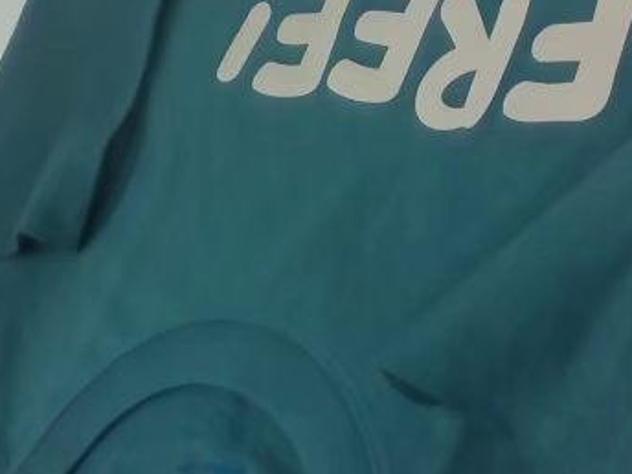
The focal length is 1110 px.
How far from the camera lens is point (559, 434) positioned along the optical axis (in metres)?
0.300

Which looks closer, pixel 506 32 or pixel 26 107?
pixel 506 32

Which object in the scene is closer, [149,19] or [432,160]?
[432,160]

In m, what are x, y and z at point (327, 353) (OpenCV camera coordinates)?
(0.004, 0.038, 0.361)

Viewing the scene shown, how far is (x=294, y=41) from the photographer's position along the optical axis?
431 millimetres

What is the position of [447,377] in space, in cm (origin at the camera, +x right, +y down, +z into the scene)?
(3.8, 4.1, 32.7)

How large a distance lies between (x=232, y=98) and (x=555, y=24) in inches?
5.52

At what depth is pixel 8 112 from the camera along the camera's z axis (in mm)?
547

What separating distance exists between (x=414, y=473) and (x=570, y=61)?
13.2 centimetres

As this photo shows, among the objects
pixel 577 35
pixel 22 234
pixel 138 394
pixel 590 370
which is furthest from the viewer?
pixel 22 234

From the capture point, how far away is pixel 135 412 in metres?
0.414

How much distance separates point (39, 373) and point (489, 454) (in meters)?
0.220

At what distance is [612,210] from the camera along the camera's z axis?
12.33 inches

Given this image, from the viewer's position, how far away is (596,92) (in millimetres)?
333

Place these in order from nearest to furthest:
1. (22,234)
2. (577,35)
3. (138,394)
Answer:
(577,35) < (138,394) < (22,234)

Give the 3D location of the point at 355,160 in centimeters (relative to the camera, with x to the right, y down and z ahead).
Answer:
(1.4, -2.6, 38.6)

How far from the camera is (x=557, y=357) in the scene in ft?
1.012

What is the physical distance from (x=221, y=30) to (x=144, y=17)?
51mm

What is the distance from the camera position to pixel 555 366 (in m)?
0.308

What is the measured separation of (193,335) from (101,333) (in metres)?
0.054

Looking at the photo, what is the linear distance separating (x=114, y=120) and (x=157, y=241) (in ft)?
0.234

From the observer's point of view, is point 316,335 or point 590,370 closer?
point 590,370

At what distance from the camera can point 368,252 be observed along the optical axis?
367 millimetres
